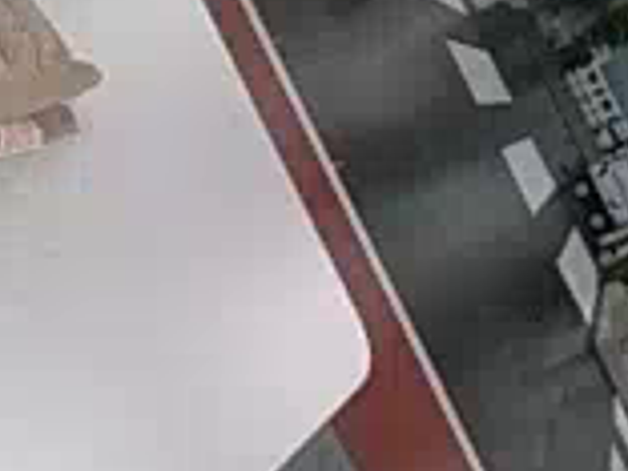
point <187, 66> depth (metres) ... 0.558
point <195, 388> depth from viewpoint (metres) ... 0.420
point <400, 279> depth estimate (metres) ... 3.541
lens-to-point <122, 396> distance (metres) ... 0.374
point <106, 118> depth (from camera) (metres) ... 0.455
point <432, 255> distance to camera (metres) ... 4.047
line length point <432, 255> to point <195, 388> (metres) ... 3.677
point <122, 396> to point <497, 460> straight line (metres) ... 3.384
